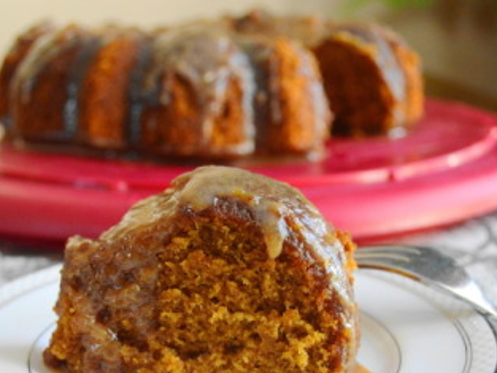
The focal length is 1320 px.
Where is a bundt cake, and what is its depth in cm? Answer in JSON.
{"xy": [207, 88], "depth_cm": 66.7}
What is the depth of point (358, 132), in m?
0.748
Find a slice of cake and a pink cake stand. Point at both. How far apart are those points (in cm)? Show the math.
Slice of cake: at (207, 294), depth ≈ 43.7 cm
Pink cake stand: at (102, 191), depth ≈ 60.6 cm
Offset across the image ≈ 6.5 cm
Depth offset = 60.6 − 43.7 = 16.9 cm
Total distance = √(offset across the image² + depth offset²) = √(6.5² + 16.9²) = 18.1 cm
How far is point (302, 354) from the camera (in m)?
0.429
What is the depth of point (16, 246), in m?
0.610
